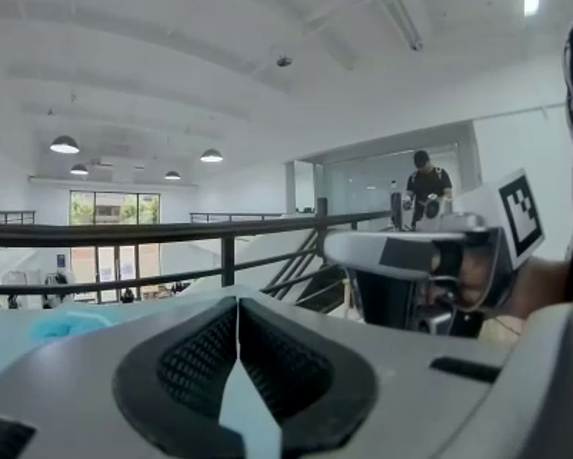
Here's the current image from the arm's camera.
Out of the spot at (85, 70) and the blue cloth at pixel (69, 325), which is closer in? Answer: the blue cloth at pixel (69, 325)
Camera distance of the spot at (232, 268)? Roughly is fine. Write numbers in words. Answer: one hundred eleven centimetres
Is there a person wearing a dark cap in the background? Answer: Yes, a person in a dark cap is standing in the background.
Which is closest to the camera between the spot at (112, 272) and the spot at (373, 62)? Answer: the spot at (373, 62)
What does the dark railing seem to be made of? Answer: The railing seems to be made of metal.
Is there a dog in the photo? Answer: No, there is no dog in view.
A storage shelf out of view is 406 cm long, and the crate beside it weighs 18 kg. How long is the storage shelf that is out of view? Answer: 406 cm
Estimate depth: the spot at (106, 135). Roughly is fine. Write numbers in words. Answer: four hundred forty-two centimetres
